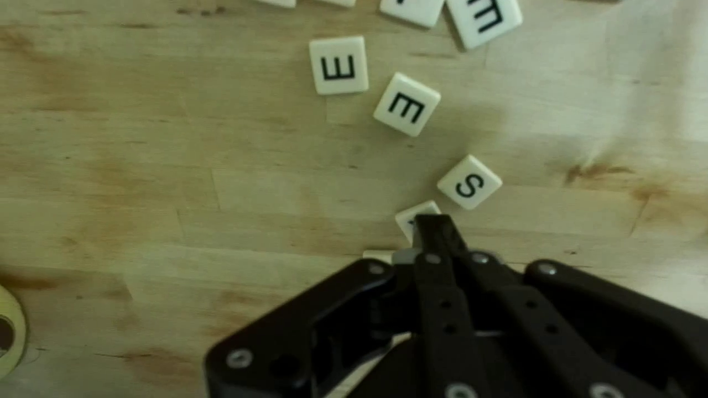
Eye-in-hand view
1. How far back from the lens is the pale wooden bench located at x=139, y=182? Use cm. Reply in plain English.
Approximately 18.3 cm.
2. Give the depth of point x=555, y=126 relative to the camera. Use cm. Reply in plain English.
15.0 cm or so.
3. Depth reading at point x=263, y=280? Use cm. Reply in plain English.
Somewhere near 21.2 cm.
4. Please tell me the depth of point x=341, y=60 as seen from the camera. Use cm. Reply in plain English.
Maybe 13.9 cm.
5. Estimate depth: point x=161, y=54. Use cm. Reply in plain English.
Roughly 14.8 cm.
6. Which one is deeper in the image, point x=268, y=375 or point x=11, y=143? Reply in plain English.
I'd go with point x=11, y=143.
7. Need depth of point x=381, y=42 from the camera. Use cm. Reply in plain English.
Roughly 13.9 cm.
